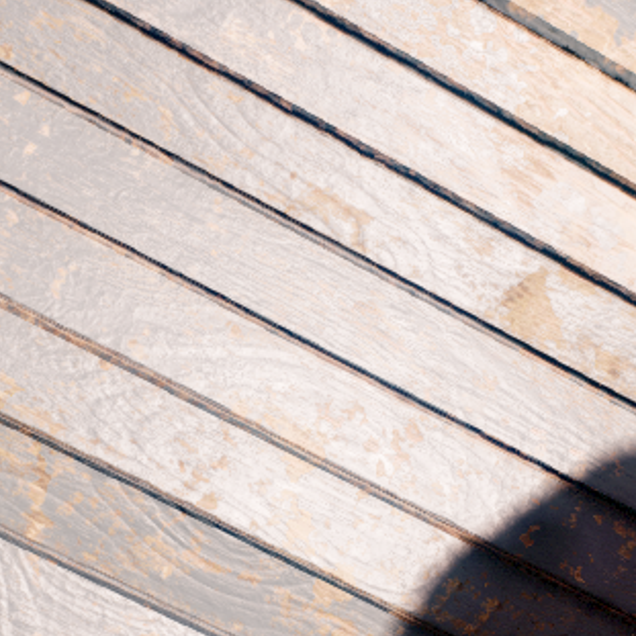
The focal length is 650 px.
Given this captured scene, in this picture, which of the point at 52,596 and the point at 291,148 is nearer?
the point at 52,596

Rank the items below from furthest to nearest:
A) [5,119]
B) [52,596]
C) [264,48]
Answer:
[264,48], [5,119], [52,596]

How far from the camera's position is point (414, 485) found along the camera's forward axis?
1.40 m

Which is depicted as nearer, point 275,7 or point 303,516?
point 303,516

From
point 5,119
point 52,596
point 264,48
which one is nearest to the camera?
point 52,596

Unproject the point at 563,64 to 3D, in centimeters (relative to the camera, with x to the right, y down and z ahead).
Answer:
(53, -54, 162)

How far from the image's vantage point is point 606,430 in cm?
149

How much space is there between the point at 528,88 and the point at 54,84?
3.33ft

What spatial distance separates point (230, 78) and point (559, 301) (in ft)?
2.82

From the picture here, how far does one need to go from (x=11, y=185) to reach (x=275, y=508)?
33.9 inches

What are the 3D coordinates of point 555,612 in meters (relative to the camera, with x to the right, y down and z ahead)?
(0.53, 0.66, 1.41)

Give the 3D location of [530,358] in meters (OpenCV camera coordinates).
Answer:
(0.47, 0.10, 1.50)

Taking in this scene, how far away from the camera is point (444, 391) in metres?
1.44

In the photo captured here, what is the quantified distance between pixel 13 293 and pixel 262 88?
0.68 m

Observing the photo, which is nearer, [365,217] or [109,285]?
[109,285]

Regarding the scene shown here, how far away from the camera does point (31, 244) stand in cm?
137

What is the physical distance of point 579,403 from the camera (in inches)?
58.9

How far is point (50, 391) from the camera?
4.31 feet

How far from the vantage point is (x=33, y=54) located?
1425 mm

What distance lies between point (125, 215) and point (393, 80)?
2.13 ft

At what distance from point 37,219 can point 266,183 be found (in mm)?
484

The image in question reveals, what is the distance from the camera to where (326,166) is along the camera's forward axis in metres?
1.49

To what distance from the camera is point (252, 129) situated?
1.48 meters
